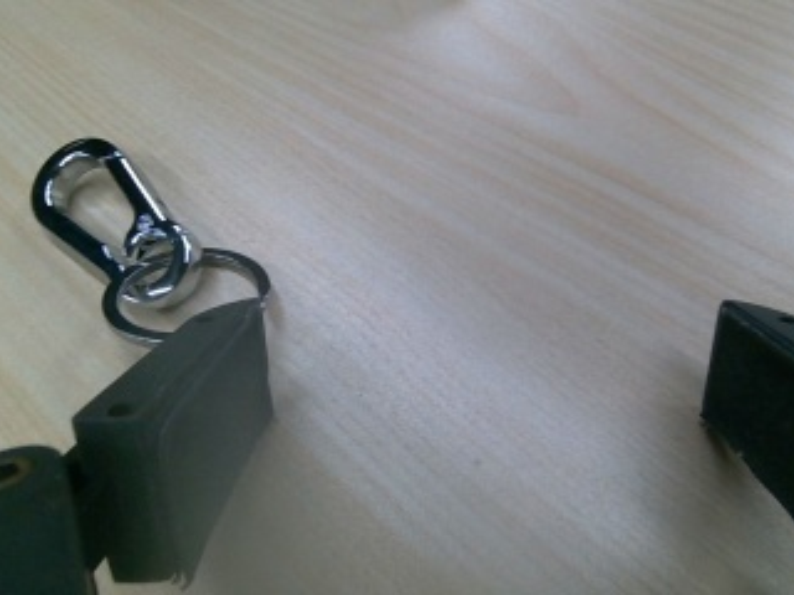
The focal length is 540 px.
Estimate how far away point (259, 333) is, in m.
0.087
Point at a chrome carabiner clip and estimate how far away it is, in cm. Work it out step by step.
Position in the image: (157, 239)
Edges: (86, 259), (152, 193)
Size in the image = √((152 − 86)² + (259 − 193)²) = 93 px
Physical size ≈ 2.0 cm
Depth = focal length × physical size / size in the image = 540 × 2.0 / 93 = 11.6 cm
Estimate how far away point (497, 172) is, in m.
0.130
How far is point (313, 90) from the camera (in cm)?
14.3
